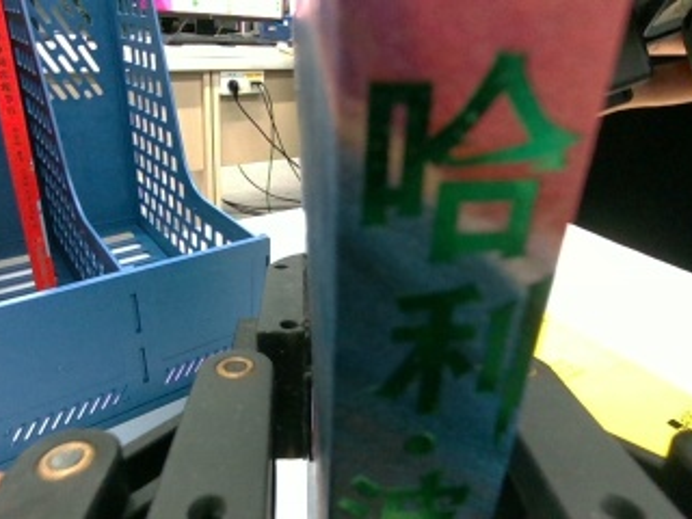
[request] what depth is point (76, 288) at
[reply] 21.3cm
[request] distance from camera to point (284, 202)?
[reply] 223.7cm
[request] What's the range from the camera to point (660, 483)?
[reply] 6.5cm
[request] Which is farther from the spot the photo was taken from, point (83, 89) or point (362, 213)?
[reply] point (83, 89)
[request] In this image, is point (513, 342) over 2cm away from the camera?
[reply] yep
[request] Let me know the depth of point (260, 189).
[reply] 233.8cm
[request] For the log: distance between point (362, 213) and point (284, 202)?
[reply] 223.1cm
